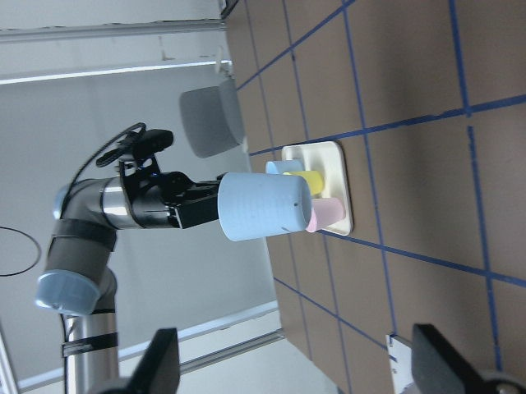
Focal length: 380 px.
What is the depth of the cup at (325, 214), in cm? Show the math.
Actual size ≈ 6.7 cm
Edge pixels: (325, 198), (325, 226)
Apparent size = 226 - 198 = 28 px
Depth = focal length · actual size / apparent size = 380 · 6.7 / 28 = 90.9 cm
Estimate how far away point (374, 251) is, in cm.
80.6
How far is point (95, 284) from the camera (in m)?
0.515
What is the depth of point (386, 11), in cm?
62.8
